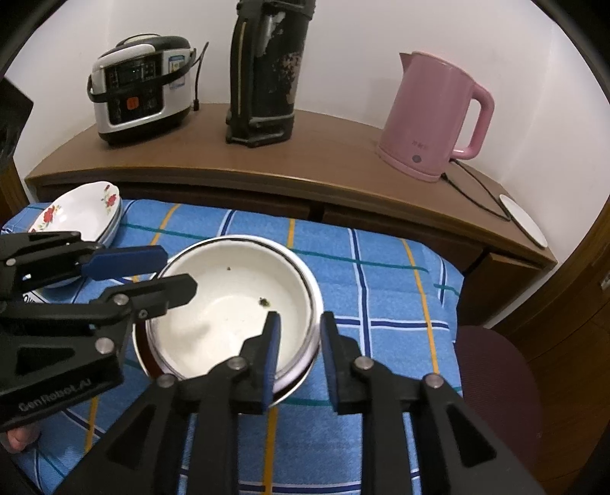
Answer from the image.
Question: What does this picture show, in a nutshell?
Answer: It shows a robot gripper over a table with white bowls, with kitchen appliances on a wooden cabinet behind.

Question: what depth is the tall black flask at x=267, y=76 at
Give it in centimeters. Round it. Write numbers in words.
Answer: Twenty-five centimetres.

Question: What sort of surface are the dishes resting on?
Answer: They are on a table covered with a blue cloth patterned with yellow, white and green lines.

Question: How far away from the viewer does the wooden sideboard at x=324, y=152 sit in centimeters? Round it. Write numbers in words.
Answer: Thirty-five centimetres.

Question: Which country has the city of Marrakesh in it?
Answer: Morocco

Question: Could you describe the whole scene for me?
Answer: Black robotic gripper jaws reach in over a cloth-covered table that holds round white dishes, including a flower-patterned one on the left. Behind it, a brown wooden cabinet against a white wall holds a small cooker, a tall dark container and a pink electric kettle with its base lying beside it.

